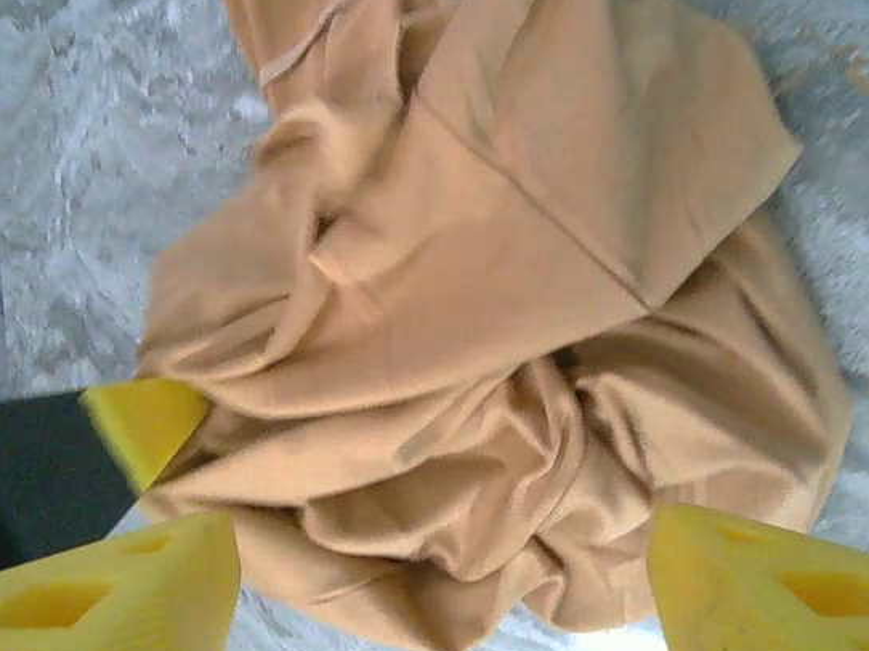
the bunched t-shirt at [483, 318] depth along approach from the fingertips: 7.8 centimeters.
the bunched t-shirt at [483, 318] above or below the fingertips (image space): Above.
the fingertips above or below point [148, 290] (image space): Below.
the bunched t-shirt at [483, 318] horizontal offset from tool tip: 1.2 centimeters right.
